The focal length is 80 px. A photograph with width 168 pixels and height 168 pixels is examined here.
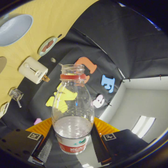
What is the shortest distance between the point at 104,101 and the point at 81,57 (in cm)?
97.2

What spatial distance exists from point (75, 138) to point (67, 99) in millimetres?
65

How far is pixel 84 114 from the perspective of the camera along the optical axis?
8.2cm

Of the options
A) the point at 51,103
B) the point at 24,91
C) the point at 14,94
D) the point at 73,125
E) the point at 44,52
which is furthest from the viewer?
the point at 51,103

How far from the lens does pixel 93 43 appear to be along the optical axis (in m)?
0.97

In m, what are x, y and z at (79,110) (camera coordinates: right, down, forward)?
(-0.004, 0.034, 0.080)

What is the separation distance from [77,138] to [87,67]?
971 millimetres

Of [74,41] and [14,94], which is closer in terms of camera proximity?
[14,94]

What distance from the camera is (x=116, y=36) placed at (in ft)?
2.53

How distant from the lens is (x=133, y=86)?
77.18 inches

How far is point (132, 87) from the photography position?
203.3cm

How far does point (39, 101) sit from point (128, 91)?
231.5 centimetres

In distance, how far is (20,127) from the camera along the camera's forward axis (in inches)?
22.54

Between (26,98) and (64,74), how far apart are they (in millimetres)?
796

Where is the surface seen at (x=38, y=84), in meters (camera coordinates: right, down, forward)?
(-0.451, -0.002, 0.671)

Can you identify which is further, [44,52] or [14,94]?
[44,52]

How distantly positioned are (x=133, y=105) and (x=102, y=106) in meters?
1.08

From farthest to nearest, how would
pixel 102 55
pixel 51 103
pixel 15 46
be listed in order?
pixel 102 55 > pixel 51 103 > pixel 15 46

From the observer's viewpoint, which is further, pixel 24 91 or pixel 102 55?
pixel 102 55

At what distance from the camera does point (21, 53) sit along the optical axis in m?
0.24

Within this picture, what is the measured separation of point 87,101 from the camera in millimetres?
88

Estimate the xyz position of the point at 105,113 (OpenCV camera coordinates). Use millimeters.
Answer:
(526, 787, 1614)

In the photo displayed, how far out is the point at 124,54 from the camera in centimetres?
102.3
